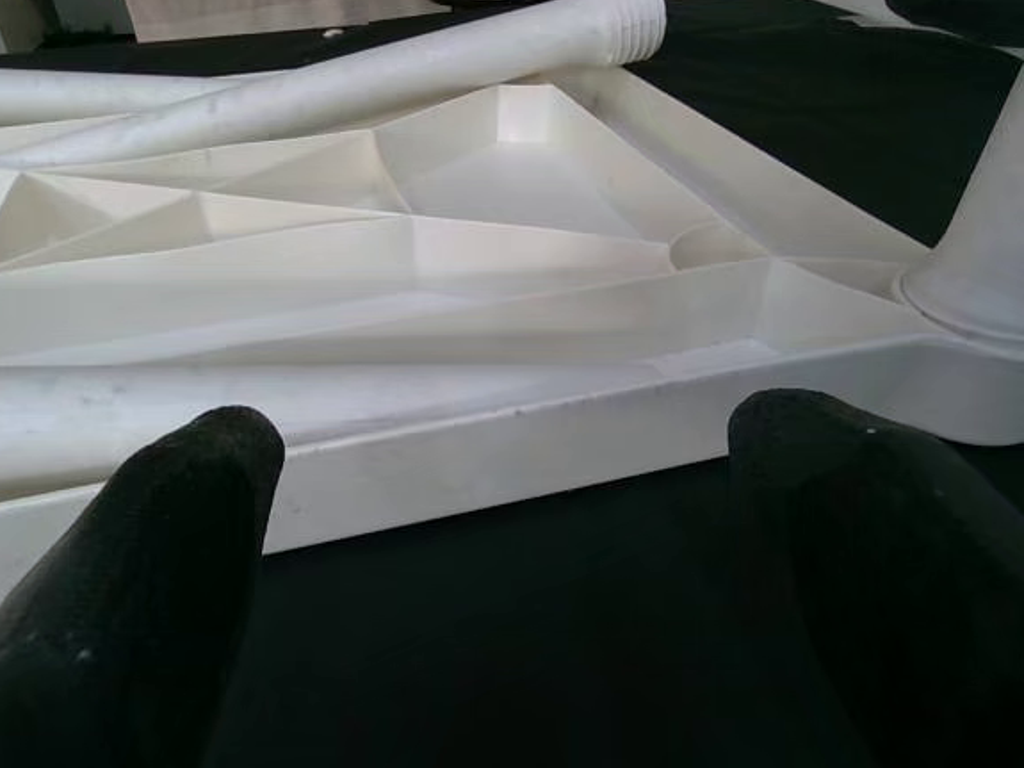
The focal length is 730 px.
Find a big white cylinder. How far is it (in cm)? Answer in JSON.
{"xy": [609, 25], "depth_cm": 35.0}
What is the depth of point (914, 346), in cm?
17.9
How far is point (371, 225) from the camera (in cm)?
24.3
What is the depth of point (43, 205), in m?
0.306
